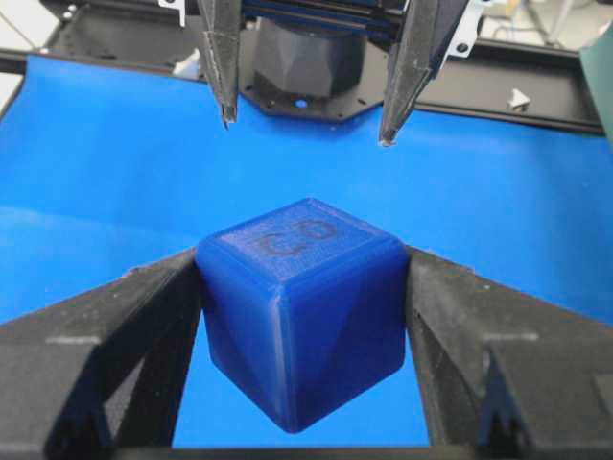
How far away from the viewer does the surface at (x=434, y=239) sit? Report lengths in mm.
about 601 millimetres
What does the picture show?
A gripper's dark fingers hold a shiny blue block above a blue surface, with another pair of dark gripper fingers pointing down from the top.
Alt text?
Blue block held by robot gripper
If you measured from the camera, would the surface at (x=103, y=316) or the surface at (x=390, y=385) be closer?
the surface at (x=103, y=316)
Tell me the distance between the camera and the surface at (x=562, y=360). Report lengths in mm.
about 83 millimetres
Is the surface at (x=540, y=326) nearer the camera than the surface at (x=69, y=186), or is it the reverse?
the surface at (x=540, y=326)
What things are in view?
Blue block, dark gripper fingers, blue surface, black frame
